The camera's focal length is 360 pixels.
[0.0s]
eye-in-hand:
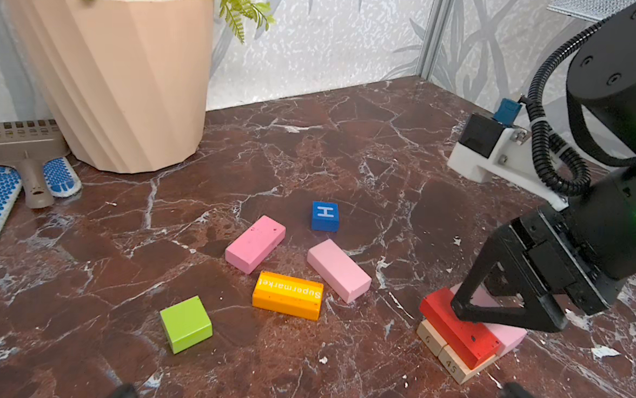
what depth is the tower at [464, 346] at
Roughly 28.5 cm from the viewpoint.
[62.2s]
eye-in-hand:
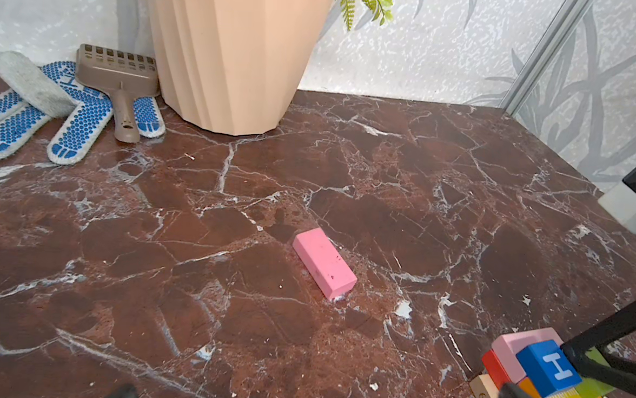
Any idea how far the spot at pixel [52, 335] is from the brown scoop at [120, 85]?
Roughly 27.3 cm.
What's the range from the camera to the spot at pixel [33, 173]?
Its depth is about 30.8 cm.
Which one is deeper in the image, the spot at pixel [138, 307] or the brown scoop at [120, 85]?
The brown scoop at [120, 85], it's more distant.
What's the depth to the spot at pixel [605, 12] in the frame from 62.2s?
I'd estimate 71.5 cm.
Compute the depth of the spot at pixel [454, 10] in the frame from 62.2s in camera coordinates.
Close to 65.4 cm.
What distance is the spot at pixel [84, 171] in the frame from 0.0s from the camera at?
I'd estimate 42.3 cm.
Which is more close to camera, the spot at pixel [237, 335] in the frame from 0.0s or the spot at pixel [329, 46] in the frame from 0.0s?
The spot at pixel [237, 335] in the frame from 0.0s, it seems.
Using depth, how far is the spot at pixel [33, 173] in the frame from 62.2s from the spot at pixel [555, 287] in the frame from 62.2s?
Somewhere around 54.2 cm.
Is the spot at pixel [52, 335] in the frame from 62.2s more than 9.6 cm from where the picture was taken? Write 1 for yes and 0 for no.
1
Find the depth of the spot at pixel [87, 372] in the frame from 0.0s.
Close to 25.7 cm.
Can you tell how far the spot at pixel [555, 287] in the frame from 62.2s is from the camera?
That's 42.1 cm.
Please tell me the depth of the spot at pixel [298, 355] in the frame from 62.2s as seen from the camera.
Looks like 26.8 cm.
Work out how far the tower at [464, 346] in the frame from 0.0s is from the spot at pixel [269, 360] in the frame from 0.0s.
Looks like 15.2 cm.
